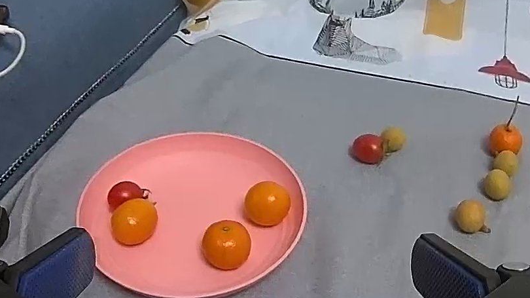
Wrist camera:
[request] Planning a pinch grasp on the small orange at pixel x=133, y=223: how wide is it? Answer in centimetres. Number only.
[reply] 3.9
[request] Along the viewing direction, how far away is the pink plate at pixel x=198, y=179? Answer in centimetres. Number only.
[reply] 46.0
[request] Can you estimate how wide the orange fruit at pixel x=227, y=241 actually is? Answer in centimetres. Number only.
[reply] 3.9
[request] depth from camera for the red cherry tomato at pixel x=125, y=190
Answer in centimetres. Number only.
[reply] 41.8
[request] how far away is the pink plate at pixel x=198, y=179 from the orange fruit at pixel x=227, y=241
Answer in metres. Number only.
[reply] 0.104
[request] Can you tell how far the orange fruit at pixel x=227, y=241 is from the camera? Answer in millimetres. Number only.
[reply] 369
